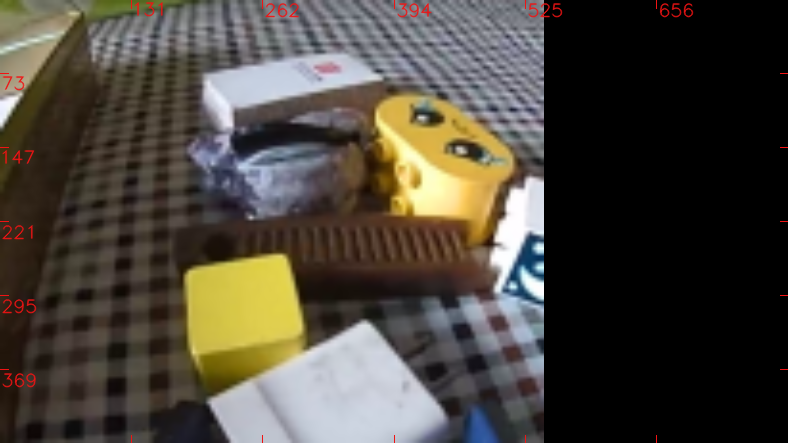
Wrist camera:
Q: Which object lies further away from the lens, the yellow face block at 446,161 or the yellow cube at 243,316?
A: The yellow face block is deeper.
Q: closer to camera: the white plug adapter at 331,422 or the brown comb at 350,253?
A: That would be the white plug adapter.
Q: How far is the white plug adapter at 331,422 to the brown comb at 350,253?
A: It comes to 0.057 m.
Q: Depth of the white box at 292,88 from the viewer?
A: I'd estimate 0.204 m.
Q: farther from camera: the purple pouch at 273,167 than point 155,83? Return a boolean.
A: false
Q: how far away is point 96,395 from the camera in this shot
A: 0.127 m, roughly.
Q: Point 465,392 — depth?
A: Its depth is about 0.121 m.
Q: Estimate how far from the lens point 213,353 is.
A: 0.111 m.
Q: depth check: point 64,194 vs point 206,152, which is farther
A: It would be point 64,194.
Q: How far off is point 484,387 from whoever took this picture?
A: That's 0.121 m.
